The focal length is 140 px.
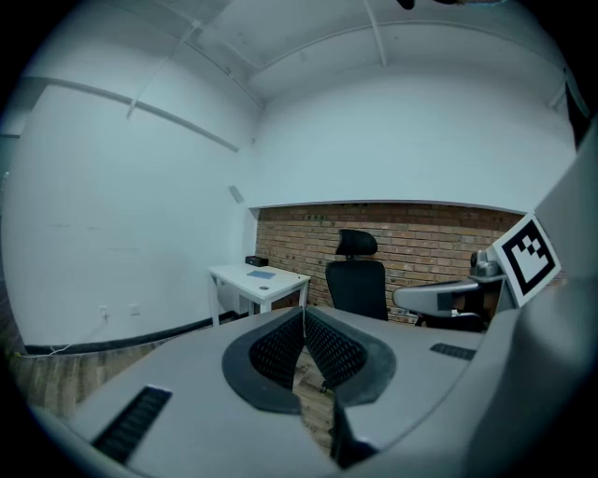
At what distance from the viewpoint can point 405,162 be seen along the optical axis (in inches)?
31.90

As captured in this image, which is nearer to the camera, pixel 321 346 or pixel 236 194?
pixel 321 346

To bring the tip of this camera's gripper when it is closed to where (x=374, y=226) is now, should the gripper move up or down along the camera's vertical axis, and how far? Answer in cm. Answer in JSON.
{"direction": "up", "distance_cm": 14.4}

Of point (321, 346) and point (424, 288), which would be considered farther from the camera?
point (424, 288)

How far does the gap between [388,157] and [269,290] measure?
1.277 m

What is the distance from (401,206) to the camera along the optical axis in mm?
948

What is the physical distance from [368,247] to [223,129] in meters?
1.945

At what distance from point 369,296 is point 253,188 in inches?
62.92

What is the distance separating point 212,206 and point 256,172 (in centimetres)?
66.0

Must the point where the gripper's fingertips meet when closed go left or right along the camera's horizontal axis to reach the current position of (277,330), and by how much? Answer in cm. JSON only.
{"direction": "left", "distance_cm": 2.1}

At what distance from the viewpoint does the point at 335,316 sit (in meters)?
0.084

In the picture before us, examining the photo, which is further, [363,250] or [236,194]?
[236,194]

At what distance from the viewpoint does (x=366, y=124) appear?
37.27 inches

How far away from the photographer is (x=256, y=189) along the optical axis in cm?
156.6

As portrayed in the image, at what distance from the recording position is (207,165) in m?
1.267

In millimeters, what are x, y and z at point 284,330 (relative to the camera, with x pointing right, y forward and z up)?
(-10, 77, -57)

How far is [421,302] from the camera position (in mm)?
120

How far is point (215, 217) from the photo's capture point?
4.661ft

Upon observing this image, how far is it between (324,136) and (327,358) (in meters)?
1.493

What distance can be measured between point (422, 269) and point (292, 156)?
1.520m

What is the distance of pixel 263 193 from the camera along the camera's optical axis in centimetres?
149.6

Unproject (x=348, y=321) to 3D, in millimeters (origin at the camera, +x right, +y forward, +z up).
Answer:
(28, 74, -50)

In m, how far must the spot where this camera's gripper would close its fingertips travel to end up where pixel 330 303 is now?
1.234

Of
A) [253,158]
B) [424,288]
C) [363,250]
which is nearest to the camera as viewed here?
[424,288]

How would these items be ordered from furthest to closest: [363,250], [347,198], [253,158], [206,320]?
[253,158]
[206,320]
[347,198]
[363,250]

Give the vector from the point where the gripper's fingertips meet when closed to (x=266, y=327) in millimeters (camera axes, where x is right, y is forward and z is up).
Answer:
(-27, -39, 3)

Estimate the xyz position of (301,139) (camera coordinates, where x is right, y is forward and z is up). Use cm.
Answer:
(0.1, 127.8, 100.7)
